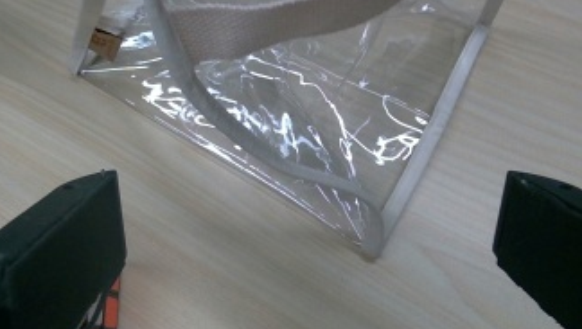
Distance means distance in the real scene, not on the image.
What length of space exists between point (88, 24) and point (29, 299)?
0.951 feet

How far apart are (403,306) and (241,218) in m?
0.101

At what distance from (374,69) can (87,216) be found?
0.245 metres

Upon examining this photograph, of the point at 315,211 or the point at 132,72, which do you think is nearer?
the point at 315,211

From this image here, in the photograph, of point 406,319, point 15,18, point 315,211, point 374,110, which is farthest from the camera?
point 15,18

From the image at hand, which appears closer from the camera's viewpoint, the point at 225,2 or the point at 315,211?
the point at 315,211

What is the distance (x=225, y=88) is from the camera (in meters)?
0.272

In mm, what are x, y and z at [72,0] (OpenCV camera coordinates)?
(-184, -138, 316)

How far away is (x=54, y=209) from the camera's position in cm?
6.6

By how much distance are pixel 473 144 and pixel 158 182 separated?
0.201 m

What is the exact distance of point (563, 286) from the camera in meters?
0.074

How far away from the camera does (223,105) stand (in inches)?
10.48

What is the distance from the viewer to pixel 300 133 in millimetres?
257

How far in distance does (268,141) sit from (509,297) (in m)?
0.162

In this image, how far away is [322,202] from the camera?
0.236 metres

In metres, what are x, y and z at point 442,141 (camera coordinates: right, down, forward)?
(0.097, -0.015, 0.255)

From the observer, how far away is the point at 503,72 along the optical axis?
0.918 ft

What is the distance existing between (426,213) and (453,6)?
0.583 feet

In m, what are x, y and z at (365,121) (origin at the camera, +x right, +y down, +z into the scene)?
(0.049, -0.029, 0.262)

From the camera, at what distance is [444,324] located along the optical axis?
0.207 metres

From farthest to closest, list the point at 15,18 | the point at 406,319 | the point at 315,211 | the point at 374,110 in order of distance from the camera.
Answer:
the point at 15,18, the point at 374,110, the point at 315,211, the point at 406,319

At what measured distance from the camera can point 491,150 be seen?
0.252 meters

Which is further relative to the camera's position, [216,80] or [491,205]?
[216,80]
